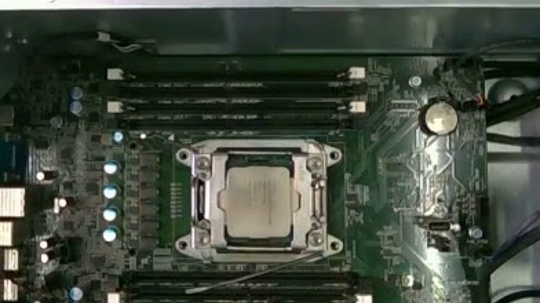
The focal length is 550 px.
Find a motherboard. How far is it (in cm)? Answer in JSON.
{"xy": [324, 176], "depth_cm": 33.7}
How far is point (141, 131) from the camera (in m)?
0.346
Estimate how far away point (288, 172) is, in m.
0.334
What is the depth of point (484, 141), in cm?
34.2
